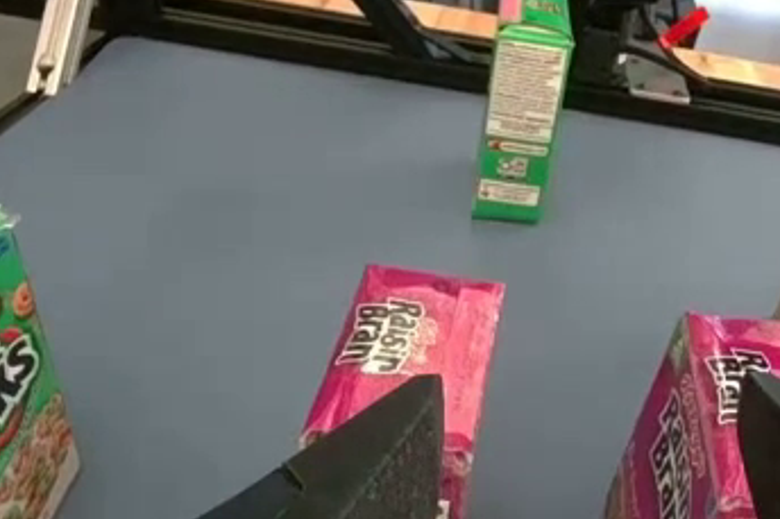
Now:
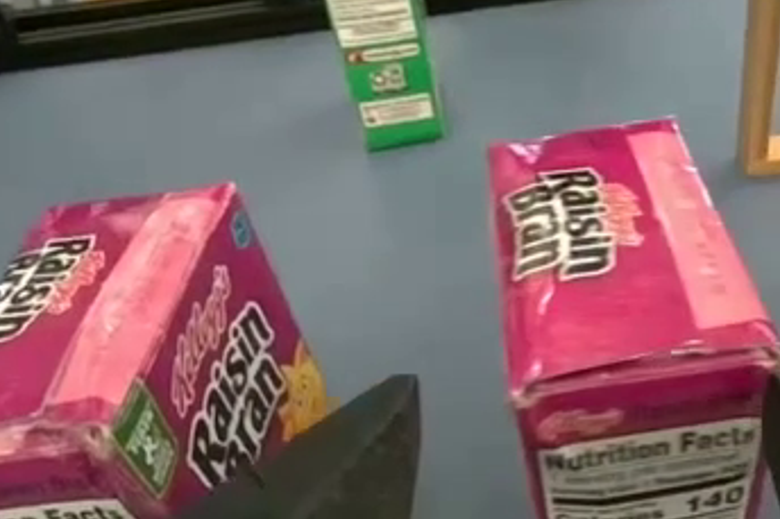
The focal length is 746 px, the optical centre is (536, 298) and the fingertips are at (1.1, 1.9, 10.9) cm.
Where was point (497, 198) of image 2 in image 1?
[698, 356]
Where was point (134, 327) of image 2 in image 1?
[469, 387]
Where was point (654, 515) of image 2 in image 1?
out of view
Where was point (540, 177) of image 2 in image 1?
[731, 352]
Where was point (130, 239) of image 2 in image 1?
[451, 315]
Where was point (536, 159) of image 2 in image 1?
[725, 336]
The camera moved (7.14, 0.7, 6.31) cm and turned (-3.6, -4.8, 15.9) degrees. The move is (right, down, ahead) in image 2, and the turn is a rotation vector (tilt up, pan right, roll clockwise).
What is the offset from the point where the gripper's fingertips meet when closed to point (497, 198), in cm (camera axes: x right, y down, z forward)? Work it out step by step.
Match in image 1: (698, 356)
Lens distortion: small
With the camera's turn undone = (698, 356) rotated by (3.6, 4.8, -15.9) degrees = (767, 254)
Shift in x = 767 - 497 = 270 px
Pixels from centre = 767 - 536 = 231 px
Depth = (focal length * move right - pixels from centre * move ahead) / shift = (746 * 7.14 - 231 * 6.31) / 270 = (5326.44 - 1457.61) / 270 = 3868.83 / 270 = 14.3 cm
Right of the camera = (x - centre x) * depth / focal length = (497 - 536) * 14.3 / 746 = -0.7 cm
Down from the camera = (y - centre y) * depth / focal length = (198 - 298) * 14.3 / 746 = -1.9 cm
From the fingertips = (right, down, depth) - fingertips = (-0.7, -1.9, 14.3) - (1.1, 1.9, 10.9) = (-1.8, -3.8, 3.4) cm
Between the fingers? no
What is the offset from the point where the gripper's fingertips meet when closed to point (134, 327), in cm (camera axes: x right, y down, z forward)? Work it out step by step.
Match in image 1: (469, 387)
Lens distortion: small
With the camera's turn undone = (469, 387) rotated by (3.6, 4.8, -15.9) degrees = (551, 346)
Shift in x = 551 - 134 = 417 px
Pixels from centre = 551 - 536 = 15 px
Depth = (focal length * move right - pixels from centre * move ahead) / shift = (746 * 7.14 - 15 * 6.31) / 417 = (5326.44 - 94.65) / 417 = 5231.79 / 417 = 12.5 cm
Right of the camera = (x - centre x) * depth / focal length = (134 - 536) * 12.5 / 746 = -6.7 cm
Down from the camera = (y - centre y) * depth / focal length = (327 - 298) * 12.5 / 746 = 0.5 cm
From the fingertips = (right, down, depth) - fingertips = (-6.7, 0.5, 12.5) - (1.1, 1.9, 10.9) = (-7.8, -1.4, 1.6) cm
Between the fingers? no
